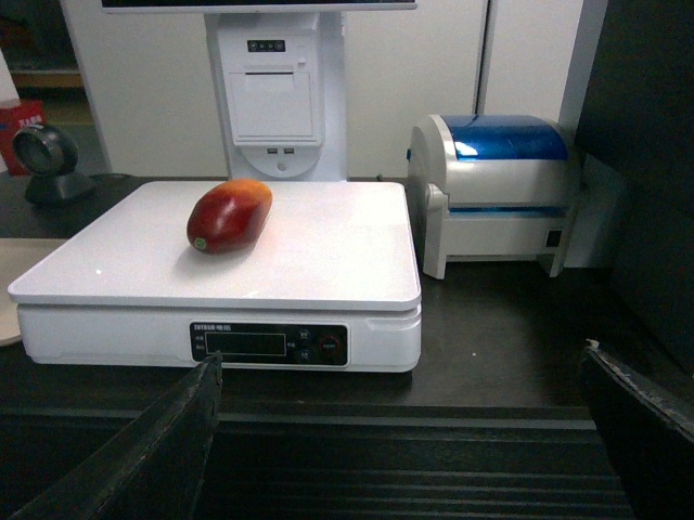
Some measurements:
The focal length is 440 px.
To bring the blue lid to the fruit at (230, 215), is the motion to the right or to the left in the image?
left

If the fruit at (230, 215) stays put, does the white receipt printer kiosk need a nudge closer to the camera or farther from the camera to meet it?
closer

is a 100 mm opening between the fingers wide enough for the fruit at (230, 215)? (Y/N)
Y

